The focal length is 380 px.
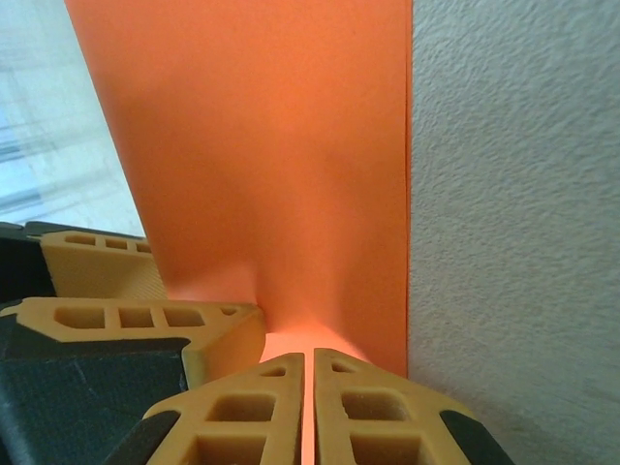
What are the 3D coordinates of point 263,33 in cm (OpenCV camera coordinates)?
(-0.9, -3.8, 7.3)

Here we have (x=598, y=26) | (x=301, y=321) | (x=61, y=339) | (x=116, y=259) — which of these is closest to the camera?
(x=598, y=26)

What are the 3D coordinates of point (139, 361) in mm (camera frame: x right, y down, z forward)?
(-35, 27, 78)

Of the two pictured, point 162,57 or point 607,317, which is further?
point 162,57

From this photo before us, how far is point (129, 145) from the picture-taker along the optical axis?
0.111 meters

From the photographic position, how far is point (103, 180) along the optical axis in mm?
236

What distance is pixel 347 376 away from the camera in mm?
76

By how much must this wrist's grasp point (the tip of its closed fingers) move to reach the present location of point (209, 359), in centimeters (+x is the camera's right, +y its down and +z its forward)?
(-2.3, -0.4, -0.6)

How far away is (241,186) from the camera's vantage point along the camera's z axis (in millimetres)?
97

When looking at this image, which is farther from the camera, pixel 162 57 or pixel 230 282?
pixel 230 282

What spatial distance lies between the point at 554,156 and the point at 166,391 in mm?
84

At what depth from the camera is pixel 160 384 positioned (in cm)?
8.2

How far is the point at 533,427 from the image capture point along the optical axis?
0.066m

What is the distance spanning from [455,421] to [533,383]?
0.049 ft

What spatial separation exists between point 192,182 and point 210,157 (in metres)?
0.012

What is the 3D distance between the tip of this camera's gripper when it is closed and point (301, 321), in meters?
0.016

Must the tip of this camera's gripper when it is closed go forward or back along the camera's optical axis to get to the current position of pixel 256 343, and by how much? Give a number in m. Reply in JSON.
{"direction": "forward", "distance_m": 0.020}

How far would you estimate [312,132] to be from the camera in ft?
0.248

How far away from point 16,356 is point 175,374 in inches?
1.15

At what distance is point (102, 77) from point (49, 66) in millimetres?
159

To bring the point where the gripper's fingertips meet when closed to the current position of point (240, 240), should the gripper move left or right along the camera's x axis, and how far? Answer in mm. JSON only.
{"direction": "left", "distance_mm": 20}

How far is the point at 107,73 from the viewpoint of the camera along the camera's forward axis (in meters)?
0.102

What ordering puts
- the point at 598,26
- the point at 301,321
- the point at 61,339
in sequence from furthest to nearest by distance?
the point at 301,321
the point at 61,339
the point at 598,26

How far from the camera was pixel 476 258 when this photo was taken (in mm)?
62

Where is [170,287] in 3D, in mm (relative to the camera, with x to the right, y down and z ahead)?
(-48, 20, 134)

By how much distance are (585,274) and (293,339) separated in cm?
8.2
